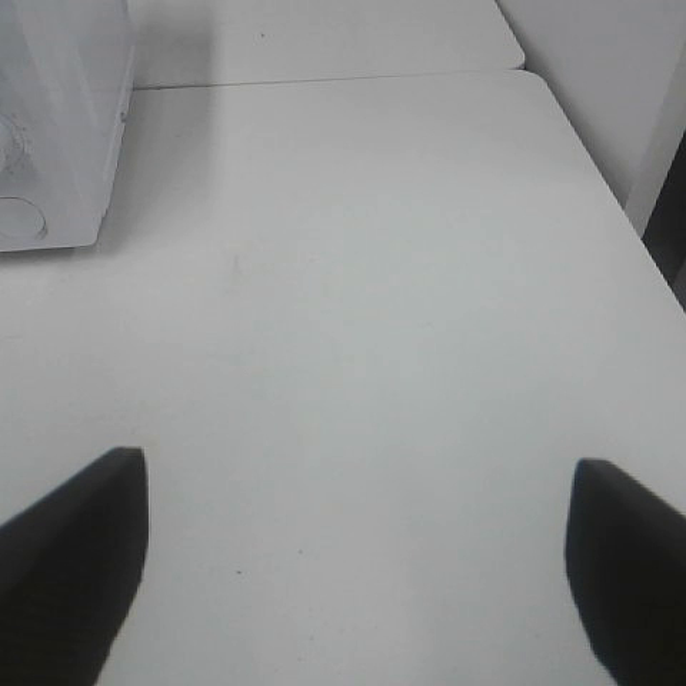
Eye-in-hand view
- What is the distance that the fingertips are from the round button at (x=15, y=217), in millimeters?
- 446 mm
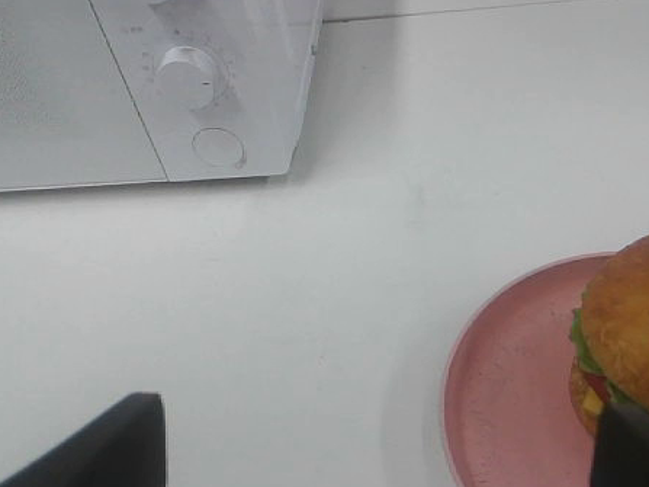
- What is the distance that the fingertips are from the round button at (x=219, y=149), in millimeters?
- 431 mm
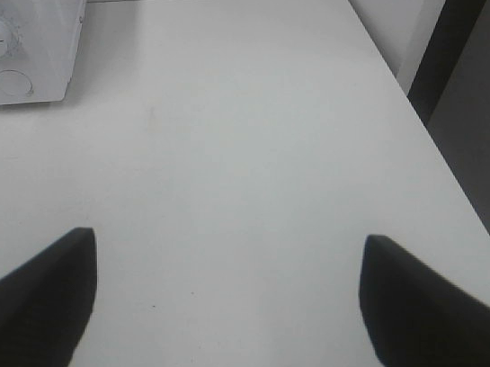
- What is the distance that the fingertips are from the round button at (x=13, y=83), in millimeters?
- 446 mm
